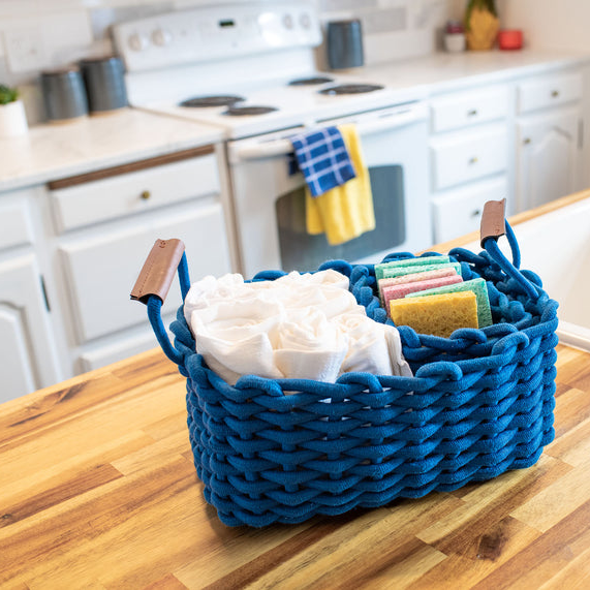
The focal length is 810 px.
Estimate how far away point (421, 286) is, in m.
0.826
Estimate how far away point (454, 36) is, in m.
3.568
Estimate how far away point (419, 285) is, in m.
0.850
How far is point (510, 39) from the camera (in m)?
3.492
